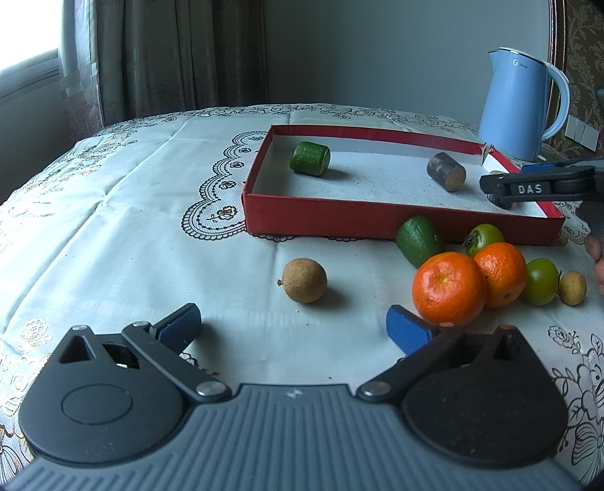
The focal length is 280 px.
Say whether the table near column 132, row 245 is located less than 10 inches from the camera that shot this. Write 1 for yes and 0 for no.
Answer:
1
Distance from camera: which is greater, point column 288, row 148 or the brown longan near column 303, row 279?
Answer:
point column 288, row 148
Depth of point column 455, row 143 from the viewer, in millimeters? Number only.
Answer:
330
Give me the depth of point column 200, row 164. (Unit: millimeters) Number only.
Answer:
322
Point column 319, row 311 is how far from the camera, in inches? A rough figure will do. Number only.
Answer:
6
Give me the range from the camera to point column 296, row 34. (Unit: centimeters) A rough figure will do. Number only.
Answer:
101
